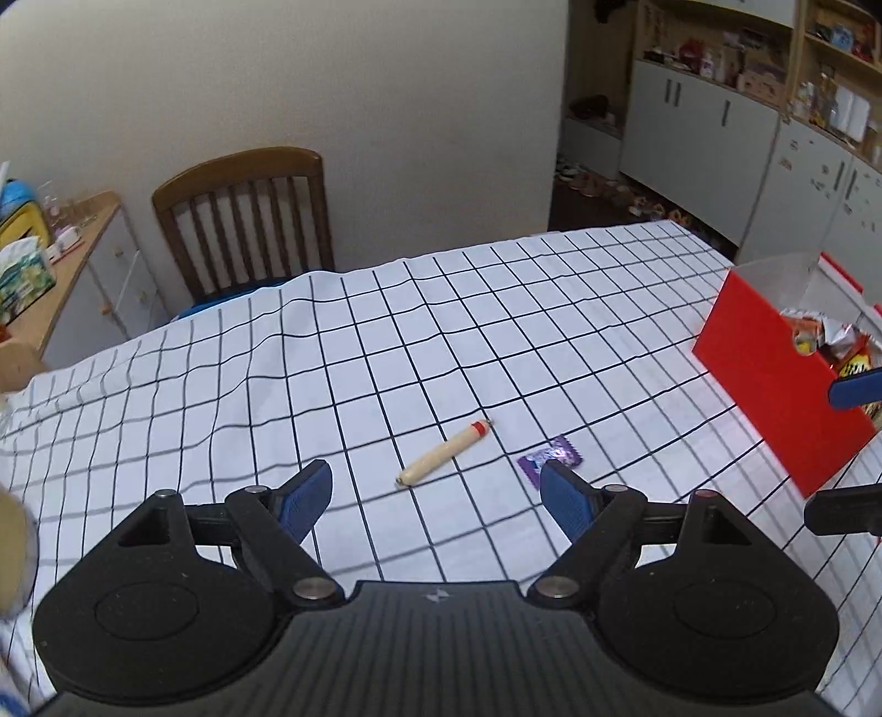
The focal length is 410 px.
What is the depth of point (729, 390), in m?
0.346
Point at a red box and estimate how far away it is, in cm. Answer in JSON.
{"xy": [779, 386], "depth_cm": 28.1}
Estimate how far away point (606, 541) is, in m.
0.074
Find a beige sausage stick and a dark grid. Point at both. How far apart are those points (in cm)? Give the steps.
Beige sausage stick: at (476, 432), depth ≈ 31.9 cm
Dark grid: at (571, 335), depth ≈ 40.7 cm
Gap in the image plane ≈ 13.6 cm
Depth gap = 40.7 - 31.9 = 8.8 cm
Total distance = sqrt(gap in the image plane^2 + depth gap^2) = sqrt(13.6^2 + 8.8^2) = 16.2 cm
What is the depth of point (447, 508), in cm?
28.6
